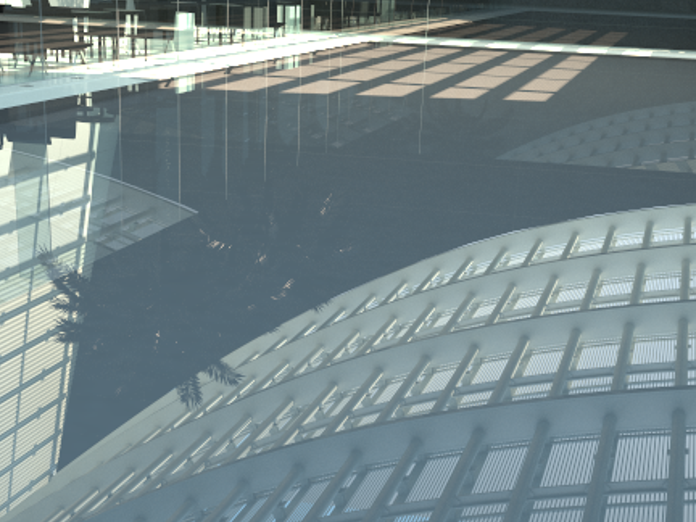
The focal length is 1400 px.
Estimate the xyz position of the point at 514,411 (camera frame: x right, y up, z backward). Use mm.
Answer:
(699, -618, -5923)

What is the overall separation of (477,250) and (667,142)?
7674mm

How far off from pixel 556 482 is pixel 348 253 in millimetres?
4327

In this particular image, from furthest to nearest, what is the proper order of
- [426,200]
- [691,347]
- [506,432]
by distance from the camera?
1. [426,200]
2. [691,347]
3. [506,432]

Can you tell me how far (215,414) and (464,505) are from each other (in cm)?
132

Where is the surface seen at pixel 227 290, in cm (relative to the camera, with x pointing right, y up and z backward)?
(-67, -17, -800)

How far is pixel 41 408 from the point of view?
5.67 metres

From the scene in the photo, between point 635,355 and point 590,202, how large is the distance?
16.5ft

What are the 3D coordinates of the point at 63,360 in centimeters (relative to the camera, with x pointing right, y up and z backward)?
(-128, -44, -642)

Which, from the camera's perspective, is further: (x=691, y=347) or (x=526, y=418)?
(x=691, y=347)

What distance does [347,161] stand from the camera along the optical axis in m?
13.7

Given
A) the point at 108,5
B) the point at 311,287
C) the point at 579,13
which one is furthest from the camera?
the point at 579,13

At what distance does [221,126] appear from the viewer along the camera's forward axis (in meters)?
16.3

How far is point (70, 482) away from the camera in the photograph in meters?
4.83

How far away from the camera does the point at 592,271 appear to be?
9.01 metres

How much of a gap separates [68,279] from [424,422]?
309 centimetres

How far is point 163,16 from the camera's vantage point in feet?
82.7

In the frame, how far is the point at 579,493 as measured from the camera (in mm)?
4950

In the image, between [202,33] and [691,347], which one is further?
[202,33]

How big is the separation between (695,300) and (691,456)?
298 cm

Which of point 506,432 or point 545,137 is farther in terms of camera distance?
point 545,137

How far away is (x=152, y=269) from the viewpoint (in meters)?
8.48

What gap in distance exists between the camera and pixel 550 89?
23.6 meters
